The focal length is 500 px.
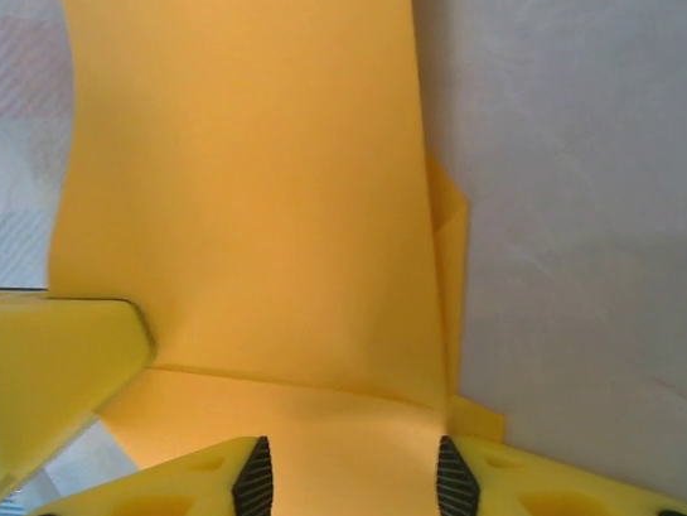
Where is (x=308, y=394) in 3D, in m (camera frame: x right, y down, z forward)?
(-0.008, 0.031, 0.111)

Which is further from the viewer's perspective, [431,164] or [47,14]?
[47,14]

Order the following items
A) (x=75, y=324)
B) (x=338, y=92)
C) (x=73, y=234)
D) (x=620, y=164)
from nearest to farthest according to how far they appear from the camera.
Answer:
(x=620, y=164) → (x=338, y=92) → (x=75, y=324) → (x=73, y=234)

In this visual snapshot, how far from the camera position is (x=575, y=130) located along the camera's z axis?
64 mm

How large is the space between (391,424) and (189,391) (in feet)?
0.219

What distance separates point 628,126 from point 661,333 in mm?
26

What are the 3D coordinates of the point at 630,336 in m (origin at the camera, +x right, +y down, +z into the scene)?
(0.038, 0.010, 0.065)

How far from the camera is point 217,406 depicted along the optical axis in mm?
133

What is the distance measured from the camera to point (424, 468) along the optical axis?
96 millimetres

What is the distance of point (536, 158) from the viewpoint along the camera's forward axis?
0.225ft

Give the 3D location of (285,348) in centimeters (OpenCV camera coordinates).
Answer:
(-1.3, 2.1, 11.2)

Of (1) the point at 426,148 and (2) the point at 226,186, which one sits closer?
(1) the point at 426,148

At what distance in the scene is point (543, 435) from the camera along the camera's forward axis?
0.077m

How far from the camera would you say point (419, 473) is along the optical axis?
0.318ft

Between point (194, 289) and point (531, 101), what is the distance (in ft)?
0.300

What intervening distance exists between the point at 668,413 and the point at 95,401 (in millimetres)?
108

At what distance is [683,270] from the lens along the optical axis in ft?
0.194

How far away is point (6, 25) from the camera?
213 millimetres

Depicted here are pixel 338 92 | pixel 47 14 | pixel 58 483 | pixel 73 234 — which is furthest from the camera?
pixel 58 483

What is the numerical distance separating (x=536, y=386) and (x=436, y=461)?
0.090ft

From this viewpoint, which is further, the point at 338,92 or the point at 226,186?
the point at 226,186

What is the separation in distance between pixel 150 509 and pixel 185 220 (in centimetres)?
7.0

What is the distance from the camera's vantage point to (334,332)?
0.334ft
